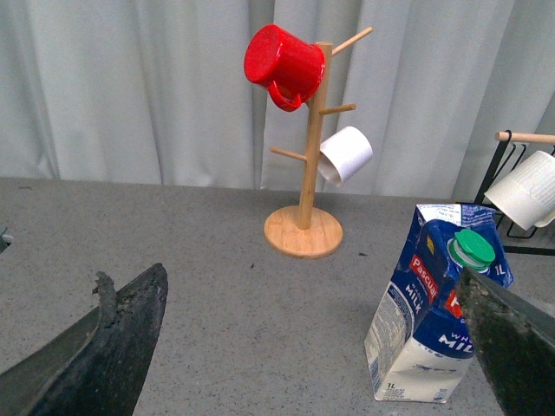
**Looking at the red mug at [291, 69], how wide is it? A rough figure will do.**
9cm.

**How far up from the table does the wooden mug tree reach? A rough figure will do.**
22cm.

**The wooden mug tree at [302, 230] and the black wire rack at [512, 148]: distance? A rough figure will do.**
36cm.

